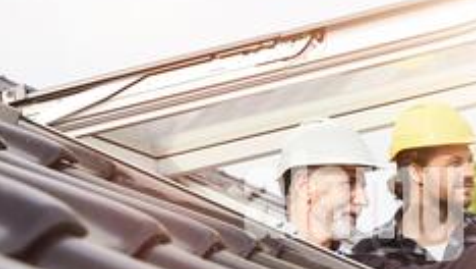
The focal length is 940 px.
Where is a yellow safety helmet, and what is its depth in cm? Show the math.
Position in the image: (430, 129)
Edge pixels: (393, 133), (468, 125)
Apparent span = sqrt((468 - 393)^2 + (133 - 125)^2) = 75 px
Actual span ≈ 23.1 cm
Depth = focal length * actual span / apparent span = 940 * 23.1 / 75 = 289.5 cm
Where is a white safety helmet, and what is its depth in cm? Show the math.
Position in the image: (324, 147)
Edge pixels: (281, 149), (367, 147)
Apparent span = sqrt((367 - 281)^2 + (149 - 147)^2) = 86 px
Actual span ≈ 25.8 cm
Depth = focal length * actual span / apparent span = 940 * 25.8 / 86 = 282.0 cm
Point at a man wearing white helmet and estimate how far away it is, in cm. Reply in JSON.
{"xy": [344, 198], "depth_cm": 291.8}
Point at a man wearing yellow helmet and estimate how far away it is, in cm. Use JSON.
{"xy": [460, 229], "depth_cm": 277.4}
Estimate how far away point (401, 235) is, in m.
2.79
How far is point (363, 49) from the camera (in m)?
2.22
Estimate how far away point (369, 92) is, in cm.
235.3
